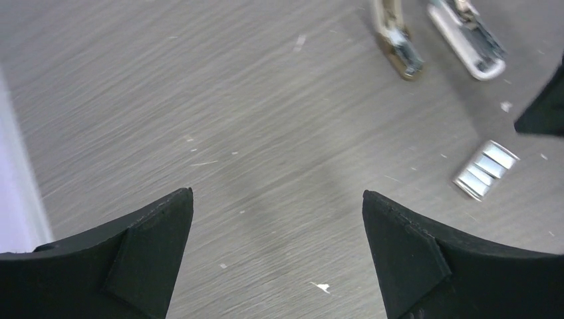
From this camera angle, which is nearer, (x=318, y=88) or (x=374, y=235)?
(x=374, y=235)

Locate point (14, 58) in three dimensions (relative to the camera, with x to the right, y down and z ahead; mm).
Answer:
(-415, -160, 443)

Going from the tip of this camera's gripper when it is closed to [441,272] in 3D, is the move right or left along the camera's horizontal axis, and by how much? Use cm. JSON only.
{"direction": "right", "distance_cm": 4.5}

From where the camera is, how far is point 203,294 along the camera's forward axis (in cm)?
34.8

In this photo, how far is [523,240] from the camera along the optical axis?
0.949ft

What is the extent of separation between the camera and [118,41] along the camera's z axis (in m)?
0.409

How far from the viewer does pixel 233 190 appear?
354 millimetres

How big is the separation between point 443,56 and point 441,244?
1.030 ft

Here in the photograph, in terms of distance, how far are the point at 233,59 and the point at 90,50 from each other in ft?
0.735

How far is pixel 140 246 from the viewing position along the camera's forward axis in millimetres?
94

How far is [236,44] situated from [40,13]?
1.092ft

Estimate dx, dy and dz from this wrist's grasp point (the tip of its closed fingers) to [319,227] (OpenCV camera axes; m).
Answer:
(0.046, 0.058, 0.180)

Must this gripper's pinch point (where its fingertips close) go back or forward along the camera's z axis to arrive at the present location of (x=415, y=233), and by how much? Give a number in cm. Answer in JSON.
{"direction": "back", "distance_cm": 5.8}

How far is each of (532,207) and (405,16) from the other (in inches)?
9.77

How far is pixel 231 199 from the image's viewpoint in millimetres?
353

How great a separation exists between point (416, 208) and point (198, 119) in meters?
0.282

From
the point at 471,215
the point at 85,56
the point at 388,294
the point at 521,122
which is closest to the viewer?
the point at 388,294

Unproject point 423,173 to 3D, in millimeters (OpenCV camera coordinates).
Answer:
(155, 13, 314)

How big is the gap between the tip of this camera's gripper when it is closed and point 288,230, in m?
0.197

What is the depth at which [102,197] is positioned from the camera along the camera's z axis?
0.388m

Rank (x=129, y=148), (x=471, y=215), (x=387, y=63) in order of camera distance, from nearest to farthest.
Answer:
1. (x=471, y=215)
2. (x=387, y=63)
3. (x=129, y=148)

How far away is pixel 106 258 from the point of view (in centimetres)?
7.6

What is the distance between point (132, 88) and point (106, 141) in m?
0.083

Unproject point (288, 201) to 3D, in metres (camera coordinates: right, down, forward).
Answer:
(0.008, 0.047, 0.339)

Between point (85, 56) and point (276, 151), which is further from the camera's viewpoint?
point (85, 56)

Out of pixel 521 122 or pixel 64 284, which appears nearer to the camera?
pixel 64 284

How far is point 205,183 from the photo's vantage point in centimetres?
36.2
